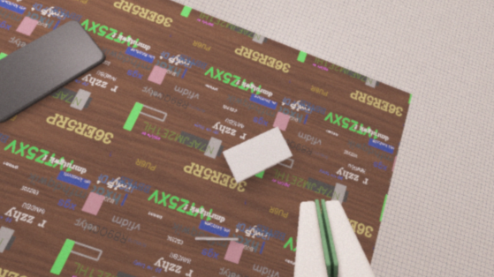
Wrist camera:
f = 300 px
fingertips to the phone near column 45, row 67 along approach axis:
30.1 centimeters
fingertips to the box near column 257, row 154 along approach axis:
25.8 centimeters
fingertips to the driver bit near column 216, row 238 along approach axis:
20.6 centimeters
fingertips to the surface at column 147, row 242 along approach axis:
19.7 centimeters
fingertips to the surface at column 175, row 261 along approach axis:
18.8 centimeters
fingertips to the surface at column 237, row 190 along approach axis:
24.6 centimeters
